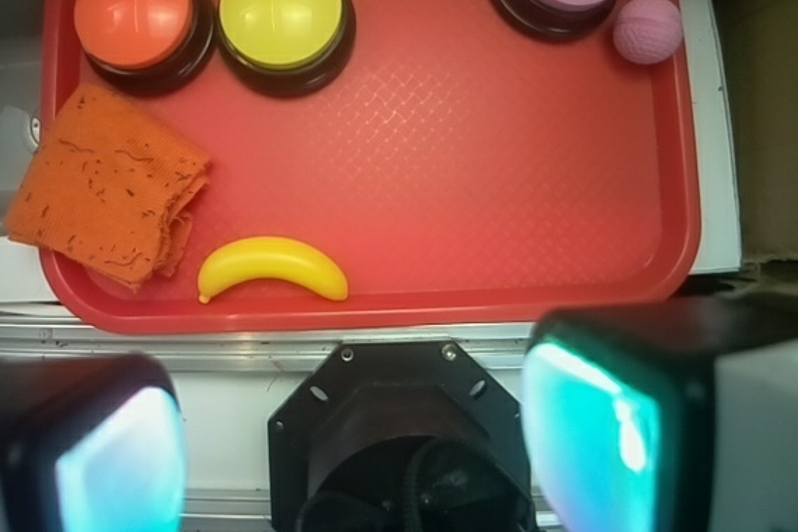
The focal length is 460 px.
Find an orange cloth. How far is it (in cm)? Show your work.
Location: (108, 202)
Edge pixels: (36, 152), (190, 222)
Size in pixels = √((190 − 36)² + (222 − 152)²) = 169 px
True size ≈ 9.3 cm
Distance = focal length × true size / size in pixels = 460 × 9.3 / 169 = 25.3 cm
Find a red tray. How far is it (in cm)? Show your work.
Location: (493, 227)
Edge pixels: (42, 105), (690, 105)
Size in pixels = 690 − 42 = 648 px
True size ≈ 39.3 cm
Distance = focal length × true size / size in pixels = 460 × 39.3 / 648 = 27.9 cm
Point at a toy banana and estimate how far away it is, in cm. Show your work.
Location: (272, 269)
Edge pixels: (199, 270), (339, 267)
Size in pixels = √((339 − 199)² + (270 − 267)²) = 140 px
True size ≈ 7.9 cm
Distance = focal length × true size / size in pixels = 460 × 7.9 / 140 = 26.0 cm
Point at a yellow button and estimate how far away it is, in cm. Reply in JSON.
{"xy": [286, 11], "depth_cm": 24.6}
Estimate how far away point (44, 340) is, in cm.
27.1
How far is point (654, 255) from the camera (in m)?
0.278
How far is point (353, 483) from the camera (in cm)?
18.9
